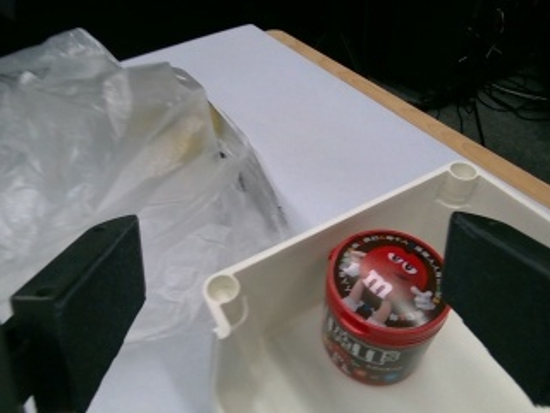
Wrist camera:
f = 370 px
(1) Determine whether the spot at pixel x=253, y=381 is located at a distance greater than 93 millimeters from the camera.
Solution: Yes.
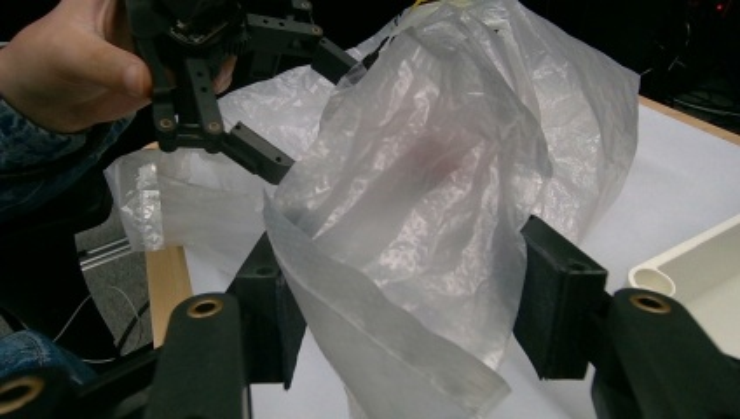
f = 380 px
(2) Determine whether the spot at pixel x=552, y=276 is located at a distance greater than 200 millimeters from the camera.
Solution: No.
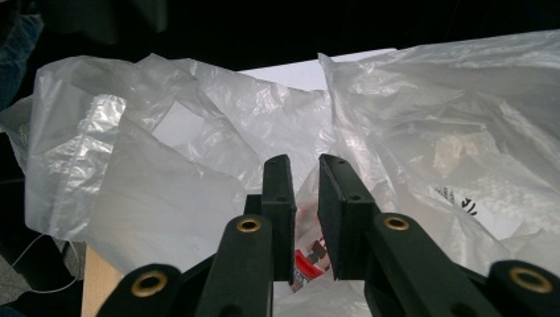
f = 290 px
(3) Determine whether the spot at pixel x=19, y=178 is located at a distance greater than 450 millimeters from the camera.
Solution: No.
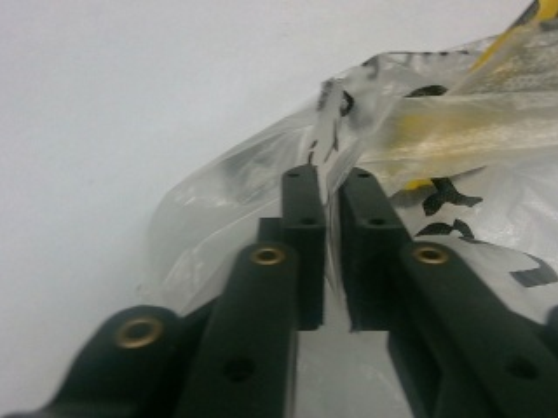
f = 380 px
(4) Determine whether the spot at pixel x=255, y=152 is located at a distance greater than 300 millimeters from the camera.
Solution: No.
